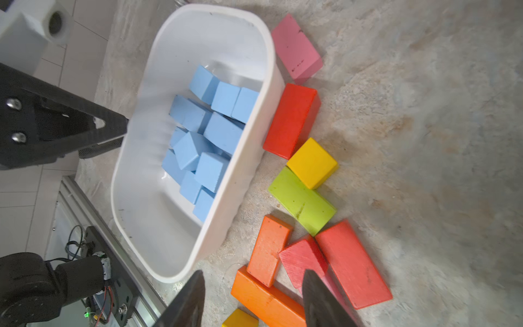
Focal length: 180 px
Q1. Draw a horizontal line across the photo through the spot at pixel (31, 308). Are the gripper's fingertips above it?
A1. Yes.

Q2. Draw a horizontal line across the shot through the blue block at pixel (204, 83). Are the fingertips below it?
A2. Yes.

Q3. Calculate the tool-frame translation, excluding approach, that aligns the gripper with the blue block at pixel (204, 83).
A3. 5.9 centimetres left and 8.0 centimetres up to line up with the blue block at pixel (204, 83).

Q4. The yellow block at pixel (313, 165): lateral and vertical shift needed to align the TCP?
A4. 4.9 centimetres right and 2.5 centimetres up in the end effector's frame.

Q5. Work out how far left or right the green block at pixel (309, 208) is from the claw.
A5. 5.0 centimetres right.

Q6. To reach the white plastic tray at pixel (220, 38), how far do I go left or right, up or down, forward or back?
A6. 3.8 centimetres left, 12.2 centimetres up and 17.8 centimetres forward.

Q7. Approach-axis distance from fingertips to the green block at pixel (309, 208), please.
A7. 7.5 centimetres.

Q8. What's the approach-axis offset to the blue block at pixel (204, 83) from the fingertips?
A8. 17.0 centimetres or so.

